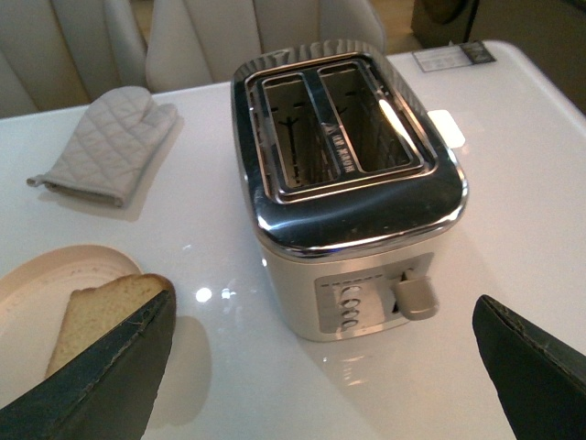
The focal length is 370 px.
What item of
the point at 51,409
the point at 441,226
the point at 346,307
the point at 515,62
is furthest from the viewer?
the point at 515,62

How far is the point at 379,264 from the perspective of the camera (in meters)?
0.239

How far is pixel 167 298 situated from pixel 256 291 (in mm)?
330

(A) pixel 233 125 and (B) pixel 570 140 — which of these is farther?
(B) pixel 570 140

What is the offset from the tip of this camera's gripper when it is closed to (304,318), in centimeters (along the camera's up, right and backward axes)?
(-5.9, 0.2, -21.7)

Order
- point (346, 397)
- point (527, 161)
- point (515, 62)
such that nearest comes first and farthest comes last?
point (346, 397), point (527, 161), point (515, 62)

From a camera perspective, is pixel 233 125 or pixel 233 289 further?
pixel 233 289

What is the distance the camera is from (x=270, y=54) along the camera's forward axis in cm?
36.3

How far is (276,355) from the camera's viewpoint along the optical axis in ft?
1.219

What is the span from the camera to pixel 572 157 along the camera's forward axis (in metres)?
0.502

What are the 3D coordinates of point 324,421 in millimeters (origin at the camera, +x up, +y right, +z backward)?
(-180, 29, -331)

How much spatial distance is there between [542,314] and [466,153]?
24.9cm

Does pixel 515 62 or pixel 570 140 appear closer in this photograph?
pixel 570 140

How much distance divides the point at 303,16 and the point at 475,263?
644 millimetres

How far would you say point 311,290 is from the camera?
262 millimetres

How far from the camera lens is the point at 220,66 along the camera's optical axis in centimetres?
80.6

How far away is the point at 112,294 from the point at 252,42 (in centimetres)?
64.7

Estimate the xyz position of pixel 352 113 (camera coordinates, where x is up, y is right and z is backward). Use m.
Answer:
(0.115, 0.062, -0.379)

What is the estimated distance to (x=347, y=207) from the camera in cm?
23.4

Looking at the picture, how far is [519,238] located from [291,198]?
1.081ft

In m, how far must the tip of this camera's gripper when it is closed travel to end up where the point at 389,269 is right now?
0.159

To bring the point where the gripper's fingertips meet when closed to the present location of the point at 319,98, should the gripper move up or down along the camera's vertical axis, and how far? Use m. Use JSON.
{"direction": "up", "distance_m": 0.132}

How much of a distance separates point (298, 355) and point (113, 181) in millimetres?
348

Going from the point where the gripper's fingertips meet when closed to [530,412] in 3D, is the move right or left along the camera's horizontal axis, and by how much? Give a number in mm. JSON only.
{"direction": "right", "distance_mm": 45}

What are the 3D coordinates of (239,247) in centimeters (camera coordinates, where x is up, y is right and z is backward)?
(-2.9, -6.7, -46.0)

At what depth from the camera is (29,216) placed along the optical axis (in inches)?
20.80

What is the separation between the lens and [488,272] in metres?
0.405
